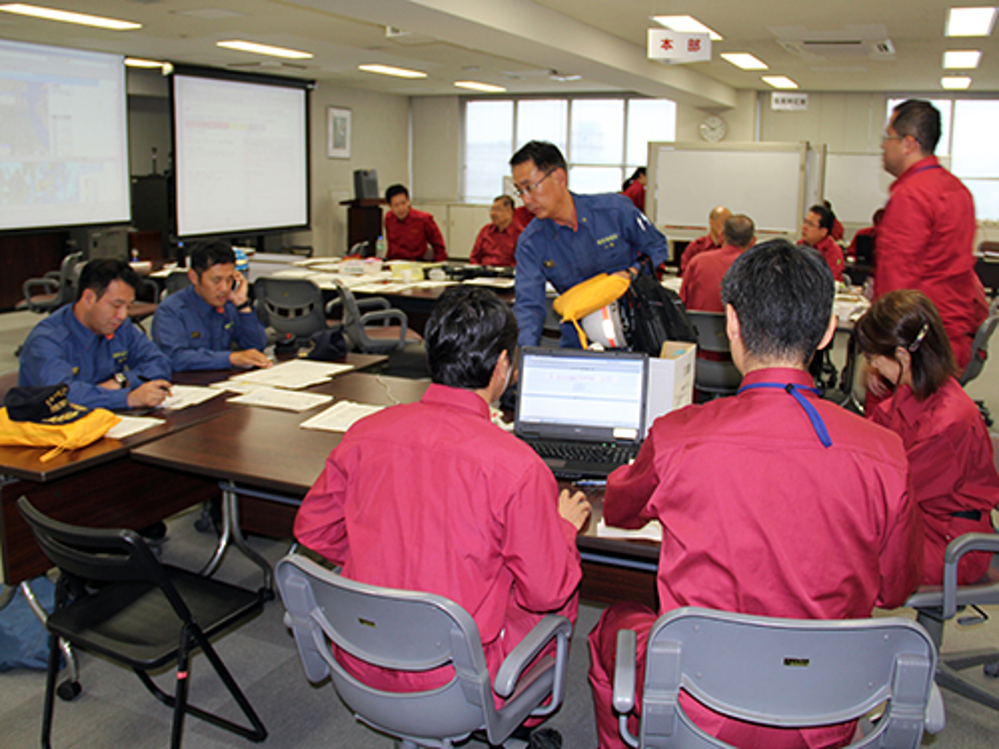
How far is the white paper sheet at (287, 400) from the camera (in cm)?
287.9
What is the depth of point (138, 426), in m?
2.57
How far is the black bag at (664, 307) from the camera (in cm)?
248.2
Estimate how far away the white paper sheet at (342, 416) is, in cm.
268.2
